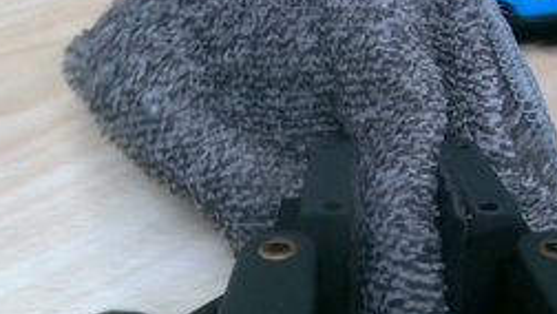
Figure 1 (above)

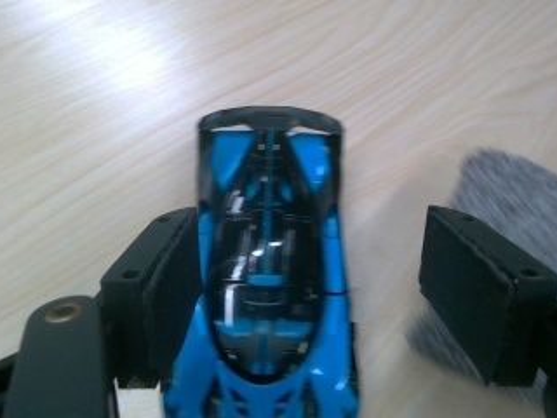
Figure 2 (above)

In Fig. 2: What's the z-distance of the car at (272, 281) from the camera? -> Estimated at 14.0 centimetres.
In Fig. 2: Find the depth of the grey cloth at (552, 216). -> About 19.4 centimetres from the camera.
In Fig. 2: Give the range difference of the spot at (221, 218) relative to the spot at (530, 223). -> I'd say -3.9 centimetres.
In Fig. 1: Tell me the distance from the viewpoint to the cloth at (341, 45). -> 8.9 centimetres from the camera.
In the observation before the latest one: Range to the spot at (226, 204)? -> Its depth is about 9.1 centimetres.
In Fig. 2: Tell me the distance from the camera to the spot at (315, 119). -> Roughly 17.8 centimetres from the viewpoint.
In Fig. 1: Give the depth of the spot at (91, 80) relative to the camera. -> The spot at (91, 80) sits about 9.4 centimetres away.
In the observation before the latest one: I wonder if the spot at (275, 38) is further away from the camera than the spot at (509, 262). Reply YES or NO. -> YES
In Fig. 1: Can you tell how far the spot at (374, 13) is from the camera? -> I'd estimate 8.9 centimetres.
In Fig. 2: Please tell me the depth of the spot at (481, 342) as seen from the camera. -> Around 7.0 centimetres.
